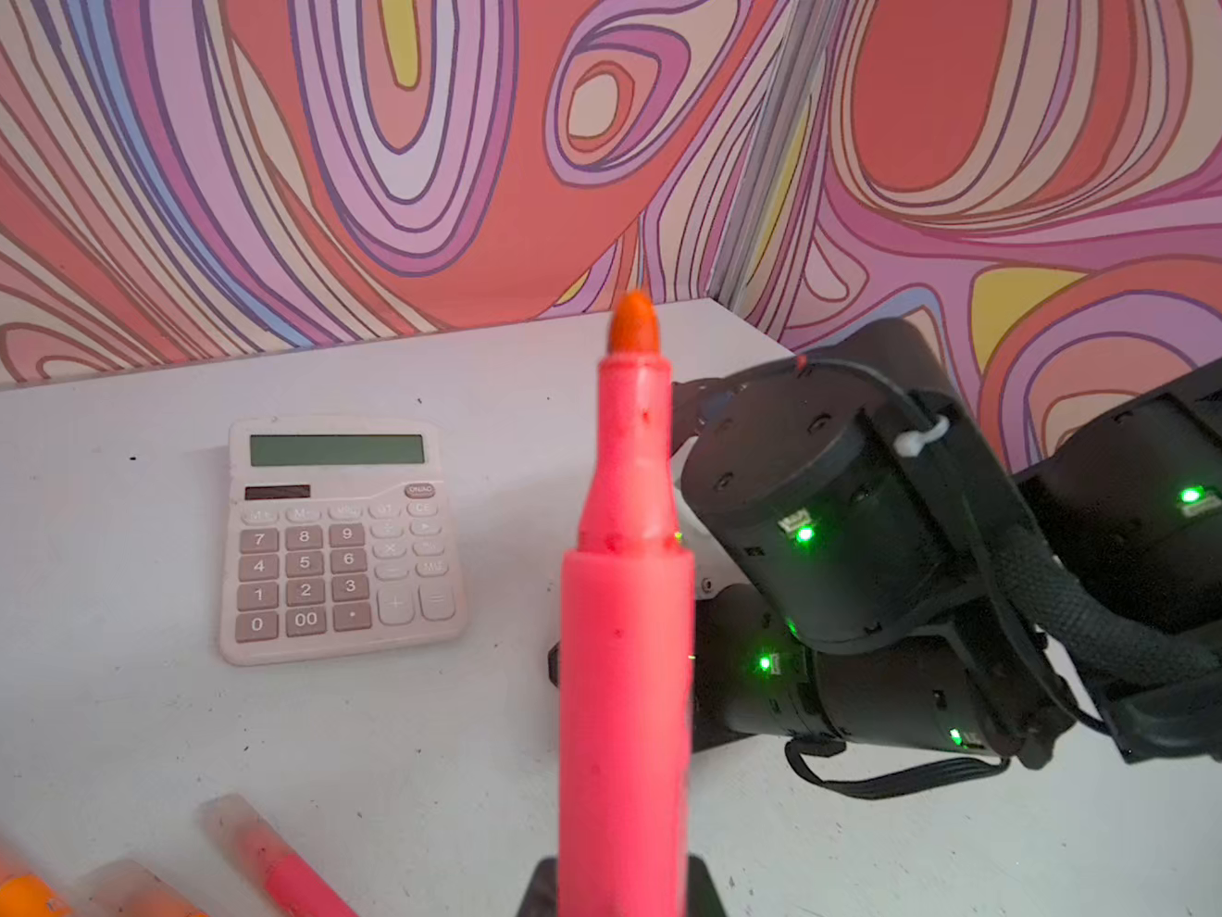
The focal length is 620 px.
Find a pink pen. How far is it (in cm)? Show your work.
Position in the image: (628, 569)
Endpoints: (560, 701), (687, 703)
Apparent size = √((687 − 560)² + (703 − 701)²) = 127 px
Actual size ≈ 1.4 cm
Depth = focal length × actual size ÷ apparent size = 620 × 1.4 ÷ 127 = 6.8 cm
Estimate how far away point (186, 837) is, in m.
0.248
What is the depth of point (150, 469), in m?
0.380
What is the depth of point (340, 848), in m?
0.258
